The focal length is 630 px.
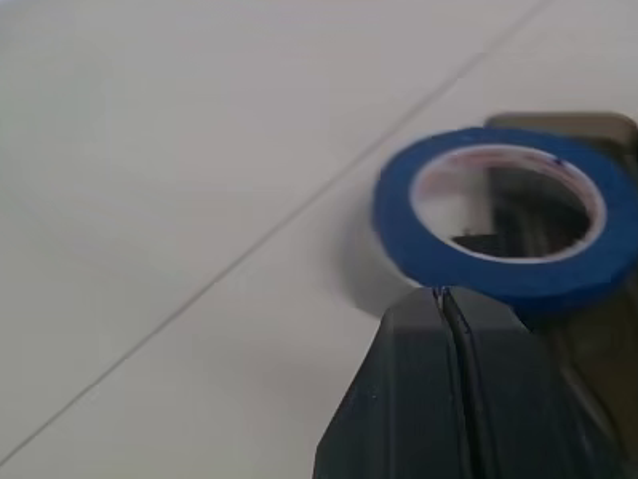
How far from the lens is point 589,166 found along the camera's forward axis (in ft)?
0.89

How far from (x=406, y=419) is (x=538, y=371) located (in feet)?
0.06

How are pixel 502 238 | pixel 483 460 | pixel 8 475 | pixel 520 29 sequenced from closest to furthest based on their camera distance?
pixel 483 460
pixel 8 475
pixel 502 238
pixel 520 29

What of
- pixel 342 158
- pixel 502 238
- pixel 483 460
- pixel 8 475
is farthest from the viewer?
pixel 342 158

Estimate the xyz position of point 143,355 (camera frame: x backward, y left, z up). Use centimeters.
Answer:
(-24.9, 6.7, -4.5)

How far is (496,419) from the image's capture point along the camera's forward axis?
2.37 inches

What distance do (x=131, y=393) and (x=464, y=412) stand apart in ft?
0.65

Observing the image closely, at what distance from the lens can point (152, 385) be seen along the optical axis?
238 millimetres

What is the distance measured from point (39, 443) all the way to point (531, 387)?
0.678 feet

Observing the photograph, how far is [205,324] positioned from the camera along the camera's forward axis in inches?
10.16

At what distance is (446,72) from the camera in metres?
0.39

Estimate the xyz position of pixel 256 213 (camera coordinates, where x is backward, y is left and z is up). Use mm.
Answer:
(-308, 29, 12)

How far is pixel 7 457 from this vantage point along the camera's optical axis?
0.730 ft

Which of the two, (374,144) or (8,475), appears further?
(374,144)

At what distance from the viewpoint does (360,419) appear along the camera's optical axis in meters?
0.06

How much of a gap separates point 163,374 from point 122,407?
18mm

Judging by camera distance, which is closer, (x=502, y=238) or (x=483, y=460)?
(x=483, y=460)

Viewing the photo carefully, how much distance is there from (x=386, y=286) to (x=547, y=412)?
0.657 ft

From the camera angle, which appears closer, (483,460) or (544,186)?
(483,460)

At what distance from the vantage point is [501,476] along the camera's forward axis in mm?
55

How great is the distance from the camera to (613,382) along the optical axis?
0.681 feet

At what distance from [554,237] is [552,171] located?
0.106 ft

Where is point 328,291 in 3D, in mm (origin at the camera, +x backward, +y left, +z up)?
(-264, -4, -22)
